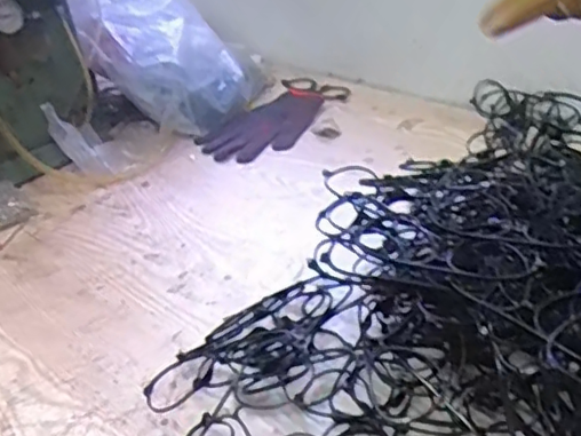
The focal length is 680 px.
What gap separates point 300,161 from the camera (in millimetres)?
1012

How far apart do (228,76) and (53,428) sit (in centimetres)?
69.2

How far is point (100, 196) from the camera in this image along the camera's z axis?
0.981 m

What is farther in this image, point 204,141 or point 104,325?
point 204,141

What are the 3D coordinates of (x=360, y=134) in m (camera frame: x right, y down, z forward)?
(0.111, -0.132, 1.077)

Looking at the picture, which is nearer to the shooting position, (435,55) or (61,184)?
(61,184)

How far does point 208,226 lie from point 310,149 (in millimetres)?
235

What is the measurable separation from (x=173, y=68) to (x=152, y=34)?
64 millimetres

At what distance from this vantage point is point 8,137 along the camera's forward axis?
3.251 feet

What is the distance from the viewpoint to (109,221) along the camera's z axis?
93.2 centimetres

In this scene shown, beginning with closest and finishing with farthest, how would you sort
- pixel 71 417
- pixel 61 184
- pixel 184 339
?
pixel 71 417 → pixel 184 339 → pixel 61 184

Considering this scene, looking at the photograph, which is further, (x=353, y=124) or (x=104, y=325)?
(x=353, y=124)

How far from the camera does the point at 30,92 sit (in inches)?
38.74

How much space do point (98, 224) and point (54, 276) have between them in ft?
0.408

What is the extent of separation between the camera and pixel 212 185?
0.994 metres

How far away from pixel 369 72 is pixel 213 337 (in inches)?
44.17

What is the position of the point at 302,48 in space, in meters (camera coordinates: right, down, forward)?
(0.029, -0.407, 1.639)

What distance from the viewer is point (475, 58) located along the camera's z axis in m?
1.602

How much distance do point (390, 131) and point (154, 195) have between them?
377 millimetres

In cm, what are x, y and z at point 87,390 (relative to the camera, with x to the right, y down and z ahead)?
(-19.6, 16.7, 65.8)

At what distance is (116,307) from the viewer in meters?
0.768

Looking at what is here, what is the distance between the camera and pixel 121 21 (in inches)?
42.31

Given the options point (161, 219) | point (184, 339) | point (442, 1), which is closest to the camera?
point (184, 339)
